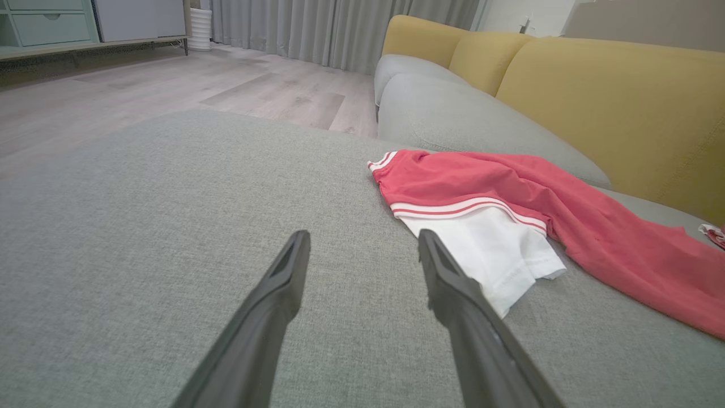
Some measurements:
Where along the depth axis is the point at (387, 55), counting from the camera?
Depth: 242cm.
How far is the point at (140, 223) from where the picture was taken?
I'd estimate 20cm.
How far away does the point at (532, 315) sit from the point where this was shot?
It's 20cm away.
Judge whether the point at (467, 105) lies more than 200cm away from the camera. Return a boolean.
false
